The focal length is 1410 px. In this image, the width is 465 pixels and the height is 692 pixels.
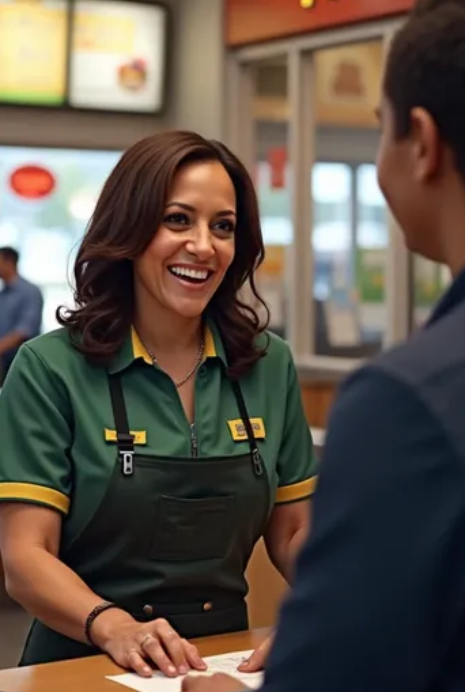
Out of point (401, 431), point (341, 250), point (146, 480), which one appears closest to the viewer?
point (401, 431)

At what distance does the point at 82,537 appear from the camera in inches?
88.4

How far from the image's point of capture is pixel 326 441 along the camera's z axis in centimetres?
122

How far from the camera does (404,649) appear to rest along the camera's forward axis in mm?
1170

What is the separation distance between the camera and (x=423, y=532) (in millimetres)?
1153

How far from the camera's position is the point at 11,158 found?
847 centimetres

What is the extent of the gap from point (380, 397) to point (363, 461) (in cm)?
6

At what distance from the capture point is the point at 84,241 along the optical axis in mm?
2447

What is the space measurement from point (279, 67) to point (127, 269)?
597 cm

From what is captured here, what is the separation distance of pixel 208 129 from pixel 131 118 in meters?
0.58

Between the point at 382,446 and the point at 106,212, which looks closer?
the point at 382,446

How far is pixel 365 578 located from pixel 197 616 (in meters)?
1.15

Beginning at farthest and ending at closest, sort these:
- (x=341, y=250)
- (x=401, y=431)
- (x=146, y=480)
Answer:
(x=341, y=250) → (x=146, y=480) → (x=401, y=431)

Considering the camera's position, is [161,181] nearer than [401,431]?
No

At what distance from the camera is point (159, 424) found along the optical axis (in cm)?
232

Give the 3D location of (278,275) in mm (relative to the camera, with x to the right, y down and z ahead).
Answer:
(261, -406, 8093)

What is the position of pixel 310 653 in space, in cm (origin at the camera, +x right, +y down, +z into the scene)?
(7, 26, 119)

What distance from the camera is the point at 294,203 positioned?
7793 millimetres

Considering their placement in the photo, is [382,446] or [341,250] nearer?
[382,446]

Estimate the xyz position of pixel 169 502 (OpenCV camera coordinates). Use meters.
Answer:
(-0.10, 0.25, 2.26)

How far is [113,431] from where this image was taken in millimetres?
2266

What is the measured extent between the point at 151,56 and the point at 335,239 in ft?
5.97

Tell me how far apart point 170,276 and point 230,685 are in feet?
3.08
